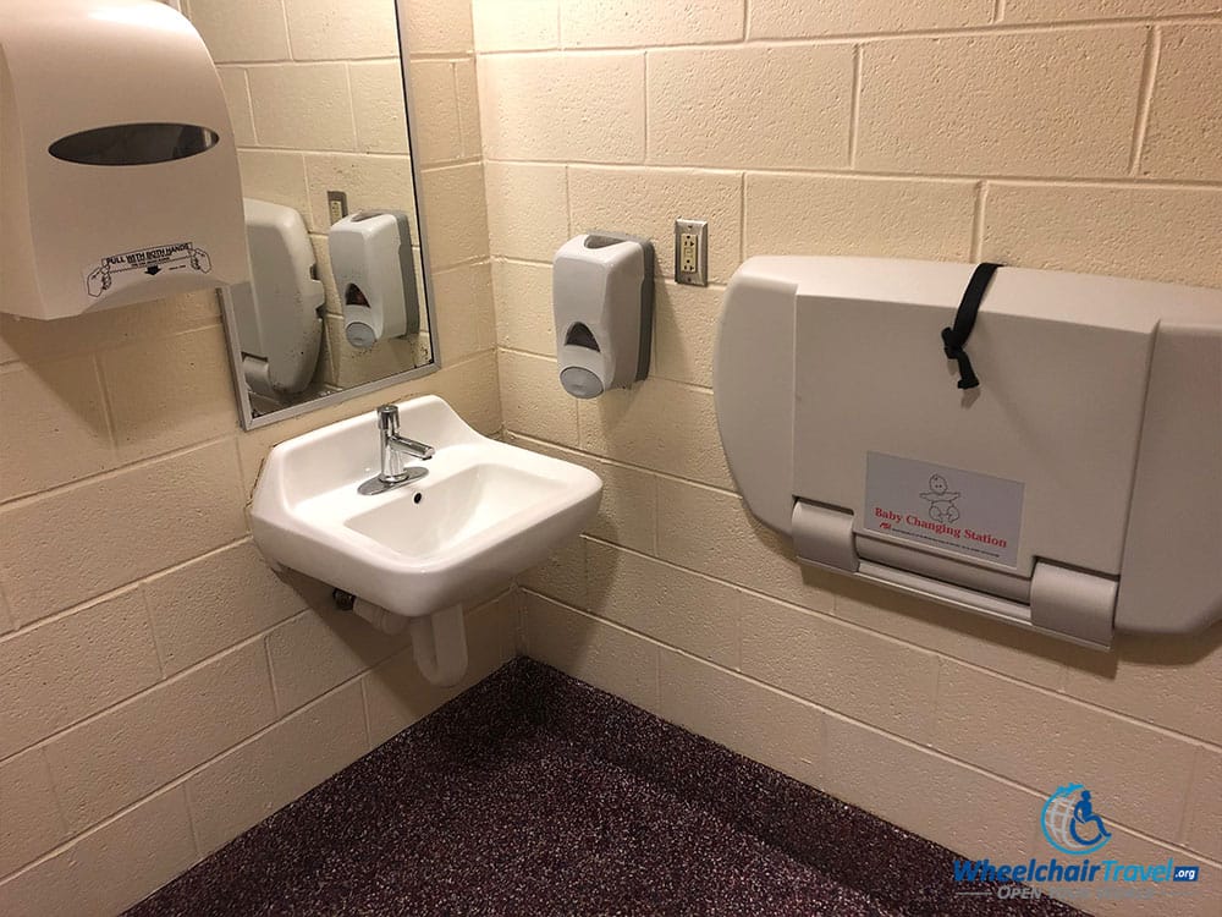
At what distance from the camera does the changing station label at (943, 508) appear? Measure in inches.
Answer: 76.9 inches.
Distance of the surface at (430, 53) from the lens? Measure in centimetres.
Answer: 227.9 centimetres.
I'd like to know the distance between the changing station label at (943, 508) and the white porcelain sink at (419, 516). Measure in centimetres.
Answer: 83.5 centimetres.
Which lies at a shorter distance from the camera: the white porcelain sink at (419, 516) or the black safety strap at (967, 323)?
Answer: The black safety strap.
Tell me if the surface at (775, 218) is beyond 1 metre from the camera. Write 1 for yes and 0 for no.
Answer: 1
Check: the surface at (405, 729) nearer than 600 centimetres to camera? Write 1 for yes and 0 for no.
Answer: 1
